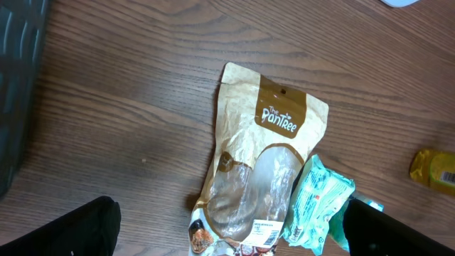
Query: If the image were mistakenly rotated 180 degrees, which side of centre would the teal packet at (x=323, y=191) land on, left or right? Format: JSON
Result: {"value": "left"}
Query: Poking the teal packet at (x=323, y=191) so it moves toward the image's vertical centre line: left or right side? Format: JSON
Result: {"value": "right"}
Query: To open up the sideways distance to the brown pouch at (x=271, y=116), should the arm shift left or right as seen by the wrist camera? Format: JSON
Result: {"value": "left"}
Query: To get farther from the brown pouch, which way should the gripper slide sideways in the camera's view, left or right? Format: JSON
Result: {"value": "left"}
